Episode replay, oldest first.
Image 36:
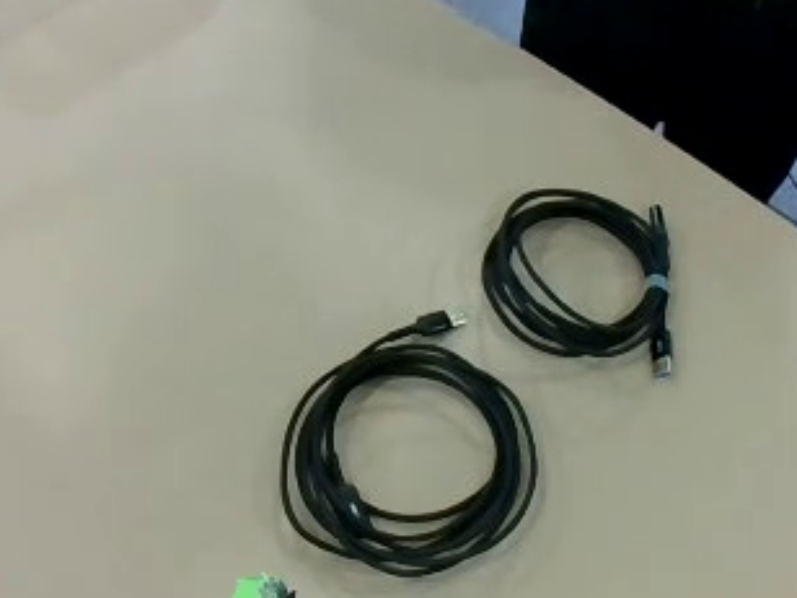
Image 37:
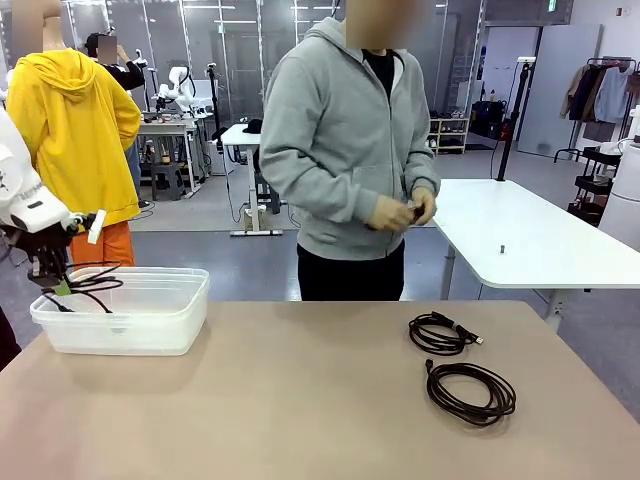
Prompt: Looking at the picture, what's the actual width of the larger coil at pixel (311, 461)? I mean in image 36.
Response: 15.7cm

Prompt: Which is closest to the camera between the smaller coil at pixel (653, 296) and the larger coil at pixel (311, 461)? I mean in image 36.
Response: the larger coil

